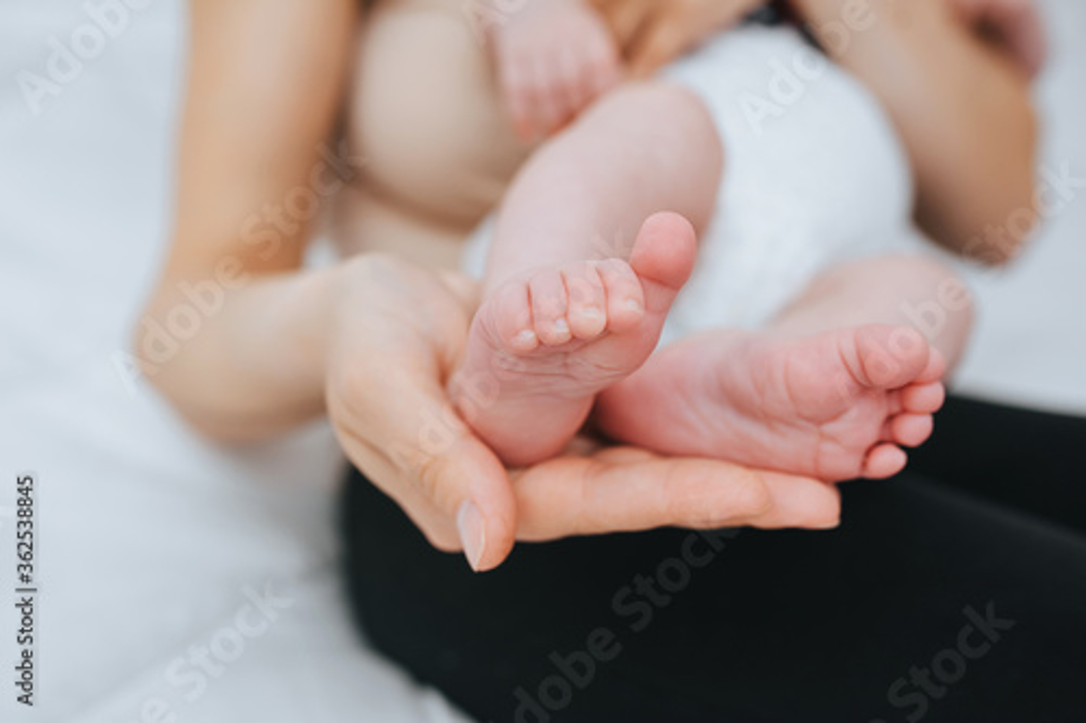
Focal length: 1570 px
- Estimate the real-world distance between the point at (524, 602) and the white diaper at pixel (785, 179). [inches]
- 5.2 in
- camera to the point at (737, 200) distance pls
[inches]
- 15.9 in
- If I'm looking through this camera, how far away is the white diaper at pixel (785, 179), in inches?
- 16.2 in
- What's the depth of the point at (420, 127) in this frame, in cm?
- 42.3 cm
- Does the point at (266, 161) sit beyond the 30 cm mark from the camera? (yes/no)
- yes
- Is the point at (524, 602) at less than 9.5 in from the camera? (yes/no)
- no
